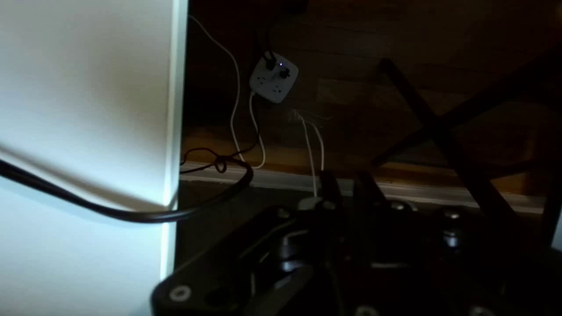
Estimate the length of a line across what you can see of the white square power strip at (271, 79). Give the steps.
Real size ≈ 10.8 cm
Edges: (262, 96), (284, 58)
Size in the image = √((284 − 262)² + (96 − 58)²) = 44 px
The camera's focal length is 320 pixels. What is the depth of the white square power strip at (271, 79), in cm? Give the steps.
Depth = focal length × real size ÷ size in the image = 320 × 10.8 ÷ 44 = 78.5 cm
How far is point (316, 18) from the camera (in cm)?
79.0
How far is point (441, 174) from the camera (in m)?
0.901
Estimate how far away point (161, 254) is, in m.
0.148
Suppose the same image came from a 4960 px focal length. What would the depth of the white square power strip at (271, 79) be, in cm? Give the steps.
Depth = focal length × real size ÷ size in the image = 4960 × 10.8 ÷ 44 = 1217.5 cm
